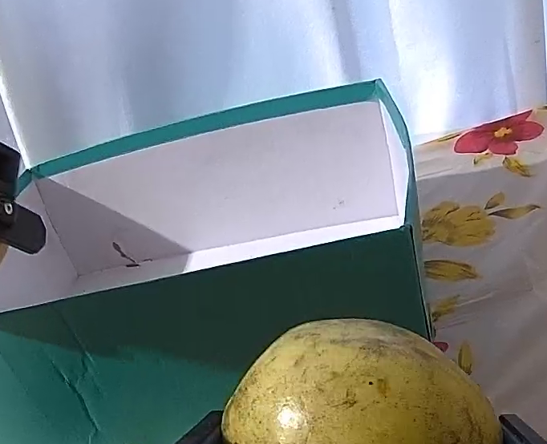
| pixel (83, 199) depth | 0.472 m |
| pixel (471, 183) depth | 0.470 m |
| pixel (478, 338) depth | 0.317 m |
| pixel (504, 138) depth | 0.520 m |
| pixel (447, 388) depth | 0.104 m |
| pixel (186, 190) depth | 0.458 m |
